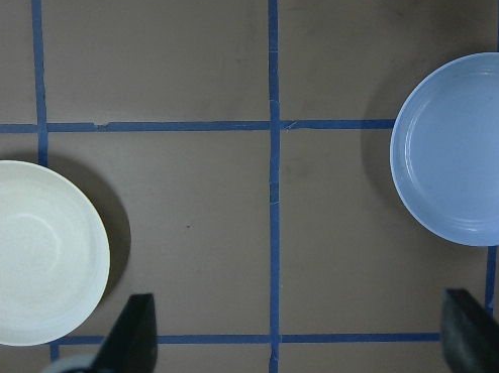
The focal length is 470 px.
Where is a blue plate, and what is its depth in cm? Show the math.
Pixel: (486, 138)
Opposite edges: (485, 52), (485, 245)
Size in the image = 245 - 52 = 193 px
Real size ~ 20.0 cm
Distance = focal length * real size / size in the image = 470 * 20.0 / 193 = 48.7 cm
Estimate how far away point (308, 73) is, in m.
0.494
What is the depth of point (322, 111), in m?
0.498
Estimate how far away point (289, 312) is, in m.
0.522
